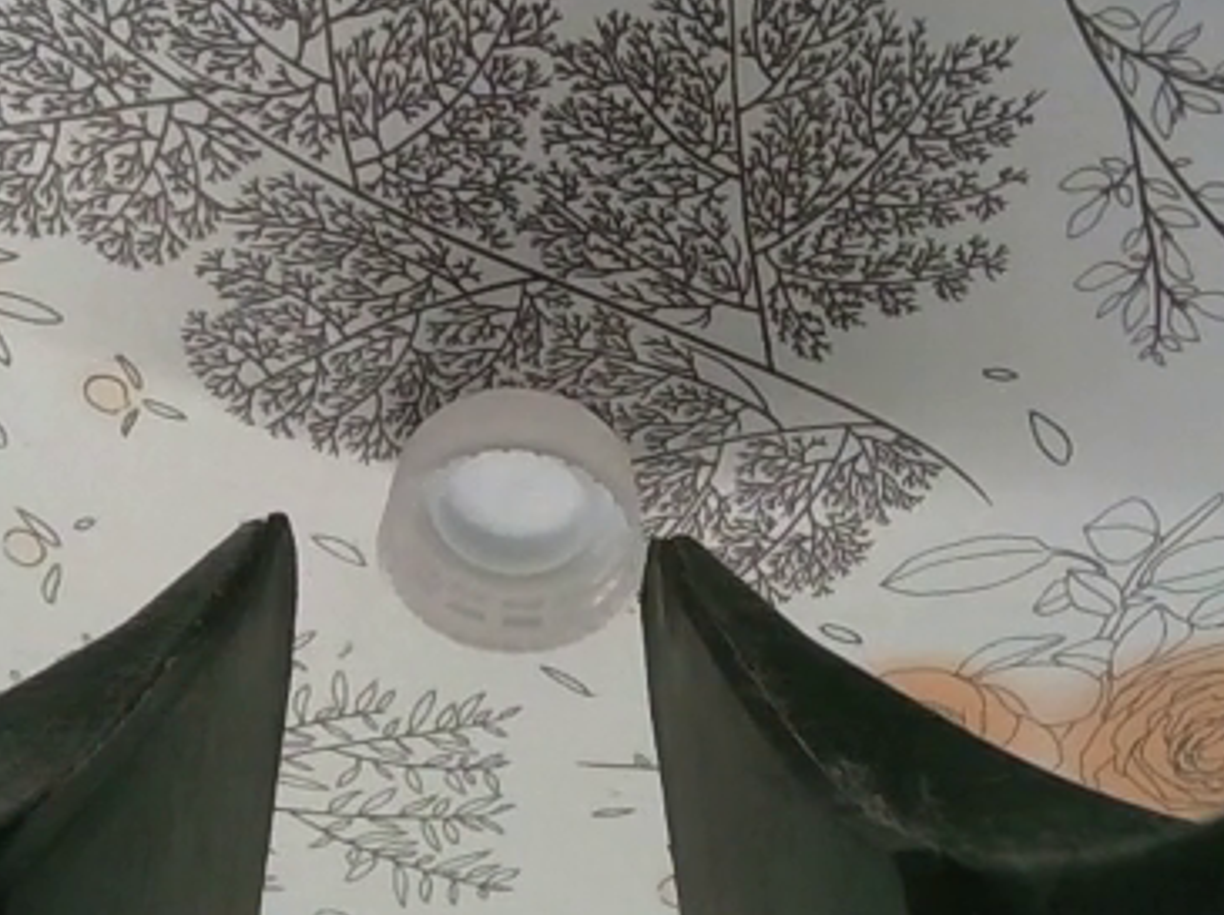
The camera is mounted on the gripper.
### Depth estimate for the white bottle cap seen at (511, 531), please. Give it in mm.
151 mm

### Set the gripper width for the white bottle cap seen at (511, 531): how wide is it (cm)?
3.0 cm

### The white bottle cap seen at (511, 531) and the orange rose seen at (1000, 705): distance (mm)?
77 mm

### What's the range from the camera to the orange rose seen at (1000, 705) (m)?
0.178 m

